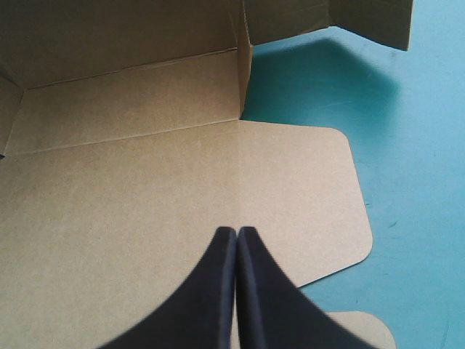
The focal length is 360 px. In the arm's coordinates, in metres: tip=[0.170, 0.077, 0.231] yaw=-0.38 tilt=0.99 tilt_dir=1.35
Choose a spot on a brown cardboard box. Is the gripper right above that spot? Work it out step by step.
Brown cardboard box: pixel (133, 156)
Spot straight below the gripper: (283, 330)
Gap right in the picture ≈ -0.136 m
Gap up in the picture ≈ 0.157 m
Picture right, in the arm's axes = (cos(yaw), sin(yaw)) = (cos(-0.38), sin(-0.38)) = (0.929, -0.371)
Picture up, in the arm's axes = (-sin(yaw), cos(yaw)) = (0.371, 0.929)
Move = gap right × picture right + gap up × picture up = -0.136 × (0.929, -0.371) + 0.157 × (0.371, 0.929) = (-0.068, 0.196) m
New position = tip + move = (0.170, 0.077) + (-0.068, 0.196) = (0.102, 0.273) m
Distance to move = √((-0.068)² + 0.196²) = 0.207 m
Lined up (within 0.02 m)? 0.207 ≥ 0.02, so no
